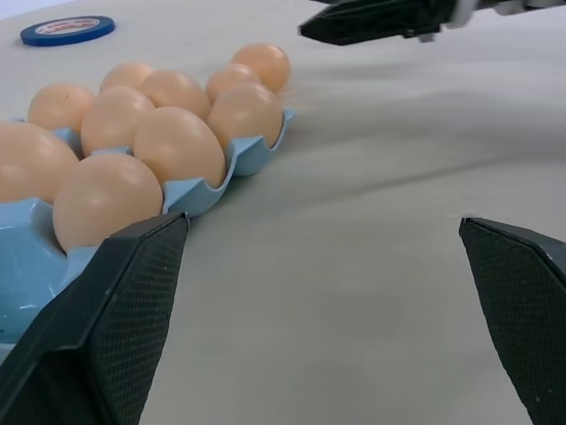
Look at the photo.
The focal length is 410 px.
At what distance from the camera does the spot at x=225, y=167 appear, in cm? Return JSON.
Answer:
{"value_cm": 21.1}
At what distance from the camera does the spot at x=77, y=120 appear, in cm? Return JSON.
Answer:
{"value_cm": 22.6}
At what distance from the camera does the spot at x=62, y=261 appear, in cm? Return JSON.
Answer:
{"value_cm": 16.2}
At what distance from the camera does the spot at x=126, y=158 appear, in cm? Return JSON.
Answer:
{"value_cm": 17.6}
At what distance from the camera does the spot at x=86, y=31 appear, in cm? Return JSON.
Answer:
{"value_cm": 52.3}
